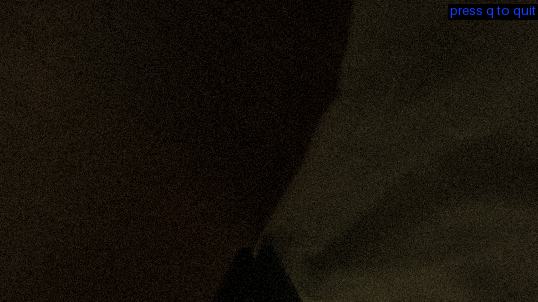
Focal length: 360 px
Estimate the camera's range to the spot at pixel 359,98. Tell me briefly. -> It's about 7.3 cm away.
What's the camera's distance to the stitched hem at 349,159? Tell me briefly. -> That's 8.1 cm.
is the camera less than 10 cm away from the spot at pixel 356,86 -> yep
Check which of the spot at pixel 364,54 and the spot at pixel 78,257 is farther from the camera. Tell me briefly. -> That would be the spot at pixel 78,257.
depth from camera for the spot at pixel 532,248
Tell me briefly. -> The depth is 8.5 cm.
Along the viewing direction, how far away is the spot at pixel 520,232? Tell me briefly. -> Close to 8.3 cm.
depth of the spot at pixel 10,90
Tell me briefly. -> Estimated at 9.2 cm.
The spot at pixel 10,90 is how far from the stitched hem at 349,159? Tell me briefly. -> My estimate is 8.9 cm.
